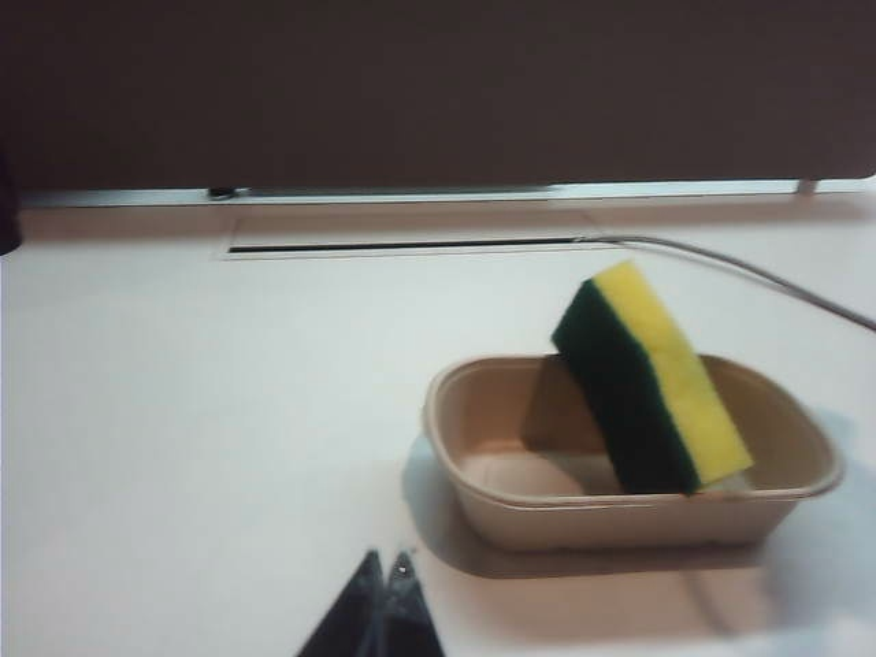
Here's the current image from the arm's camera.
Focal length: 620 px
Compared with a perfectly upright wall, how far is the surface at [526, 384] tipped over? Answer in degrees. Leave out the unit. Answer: 19
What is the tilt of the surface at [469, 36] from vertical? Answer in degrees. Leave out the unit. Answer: 4
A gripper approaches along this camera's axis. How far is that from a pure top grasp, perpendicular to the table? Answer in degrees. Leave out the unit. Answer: 60
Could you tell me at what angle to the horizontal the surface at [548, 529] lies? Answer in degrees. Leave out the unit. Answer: 71
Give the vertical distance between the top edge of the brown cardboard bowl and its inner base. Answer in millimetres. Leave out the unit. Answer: 48
